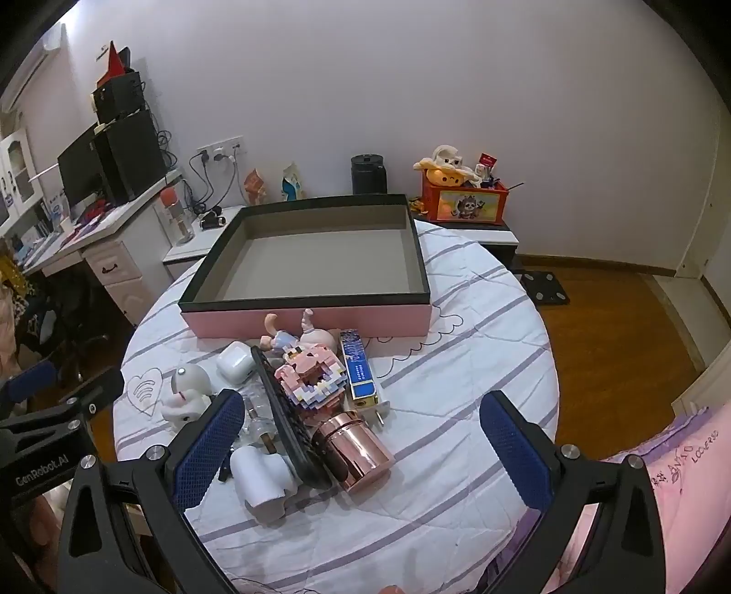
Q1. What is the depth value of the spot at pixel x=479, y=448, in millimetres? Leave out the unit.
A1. 206

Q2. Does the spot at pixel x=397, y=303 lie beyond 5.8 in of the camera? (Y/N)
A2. Y.

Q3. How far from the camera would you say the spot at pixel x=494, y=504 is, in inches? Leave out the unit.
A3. 6.6

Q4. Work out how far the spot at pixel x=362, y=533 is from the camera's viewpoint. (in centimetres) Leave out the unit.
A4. 16.6

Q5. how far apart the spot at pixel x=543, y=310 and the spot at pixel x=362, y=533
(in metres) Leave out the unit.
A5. 1.415

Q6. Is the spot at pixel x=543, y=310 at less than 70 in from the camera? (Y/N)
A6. Y.

